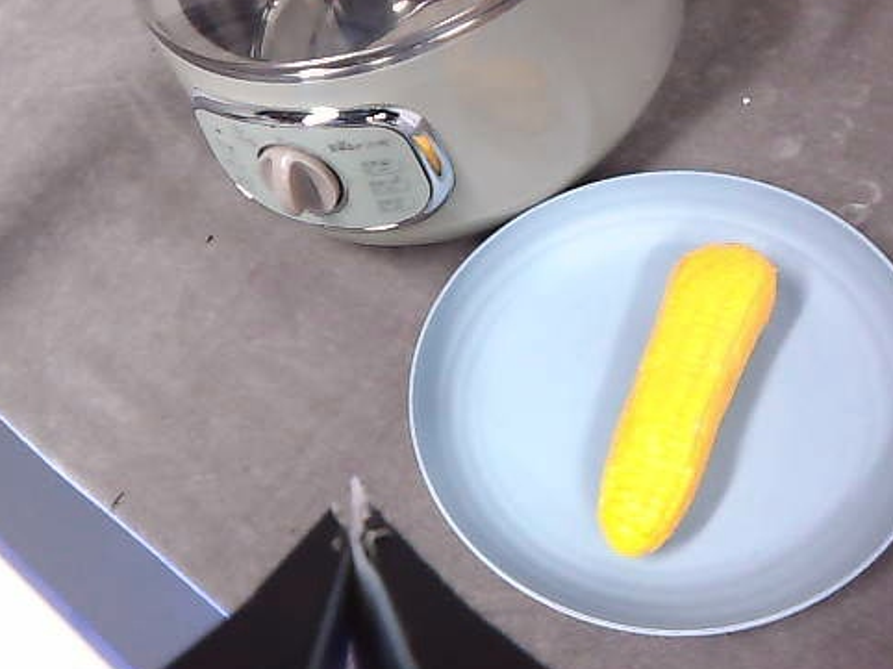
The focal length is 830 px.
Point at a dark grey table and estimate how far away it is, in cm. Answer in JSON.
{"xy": [80, 258], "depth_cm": 50.7}
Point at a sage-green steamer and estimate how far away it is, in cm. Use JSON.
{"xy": [525, 89], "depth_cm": 33.0}
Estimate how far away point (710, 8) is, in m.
0.44
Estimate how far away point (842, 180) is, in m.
0.37
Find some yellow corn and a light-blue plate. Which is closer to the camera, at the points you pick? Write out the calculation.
Yellow corn: at (688, 393), depth ≈ 31.3 cm
Light-blue plate: at (525, 351), depth ≈ 38.1 cm
Comparison: 31.3 < 38.1
Closer to the camera: yellow corn
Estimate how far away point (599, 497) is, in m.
0.32
